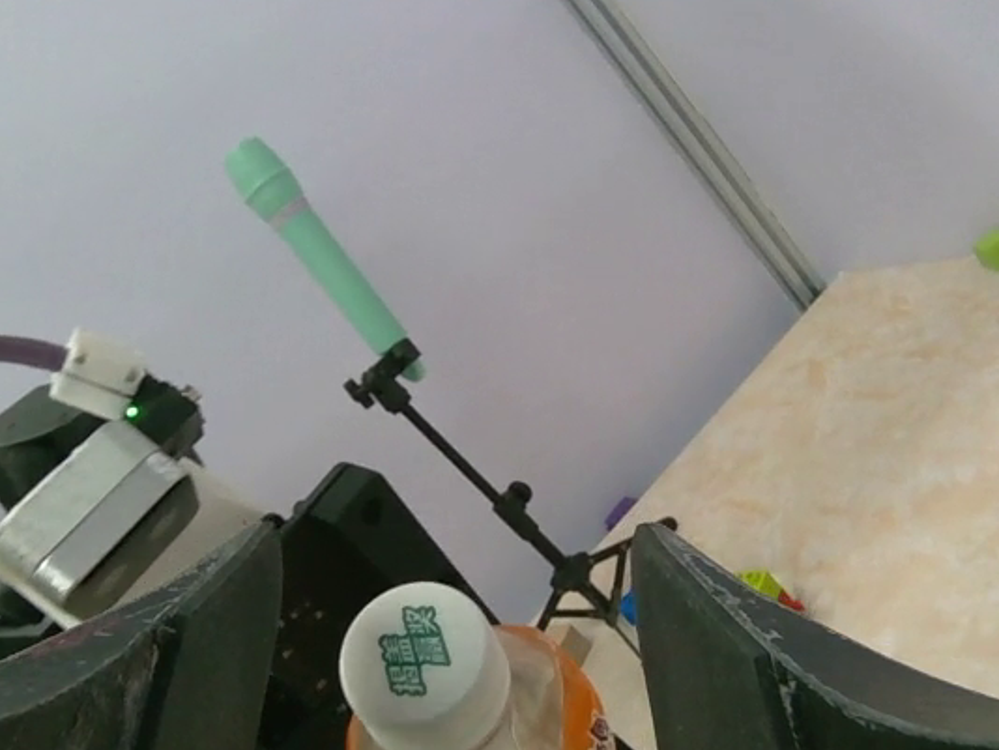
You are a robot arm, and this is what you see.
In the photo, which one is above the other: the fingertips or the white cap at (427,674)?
the fingertips
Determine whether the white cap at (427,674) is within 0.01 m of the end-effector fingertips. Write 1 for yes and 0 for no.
0
